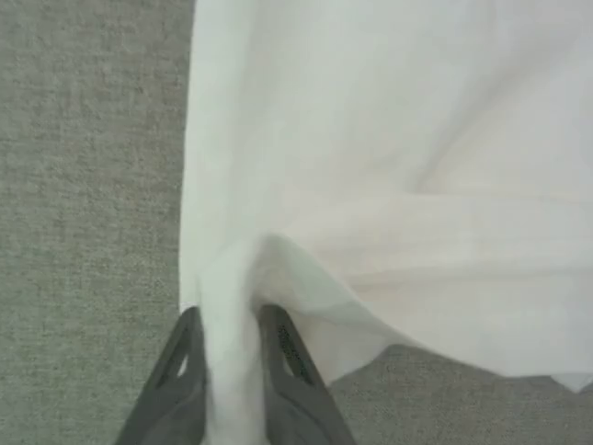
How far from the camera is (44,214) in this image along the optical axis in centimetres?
11.1

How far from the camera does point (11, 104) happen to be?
0.111 metres

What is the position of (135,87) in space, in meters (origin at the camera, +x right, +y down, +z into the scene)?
(-0.043, -0.036, 0.118)

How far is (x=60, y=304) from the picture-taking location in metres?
0.112

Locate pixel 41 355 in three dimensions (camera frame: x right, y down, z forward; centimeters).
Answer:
(-6.8, 3.5, 11.2)

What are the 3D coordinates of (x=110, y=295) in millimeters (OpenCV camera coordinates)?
(-50, 19, 115)

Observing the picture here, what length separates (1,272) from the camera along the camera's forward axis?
109 millimetres

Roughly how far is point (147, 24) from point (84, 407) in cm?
10.5

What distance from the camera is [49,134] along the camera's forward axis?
113 millimetres

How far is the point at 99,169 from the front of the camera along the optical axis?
0.377 ft

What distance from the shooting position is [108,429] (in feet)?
0.381

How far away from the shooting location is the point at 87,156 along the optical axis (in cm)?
11.4

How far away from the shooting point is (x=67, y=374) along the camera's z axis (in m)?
0.113
